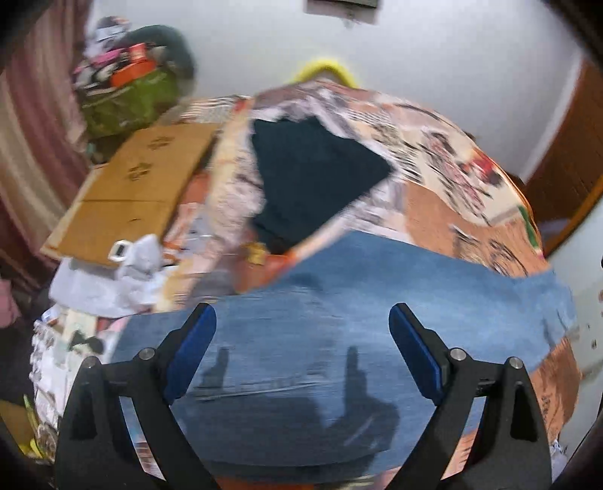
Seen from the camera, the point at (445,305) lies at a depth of 223 mm.
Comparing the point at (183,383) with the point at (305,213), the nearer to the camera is the point at (183,383).
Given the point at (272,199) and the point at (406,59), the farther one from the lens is the point at (406,59).
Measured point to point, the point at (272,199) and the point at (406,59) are 1415 mm apart.
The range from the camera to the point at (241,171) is 443 mm.
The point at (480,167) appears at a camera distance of 508 mm.
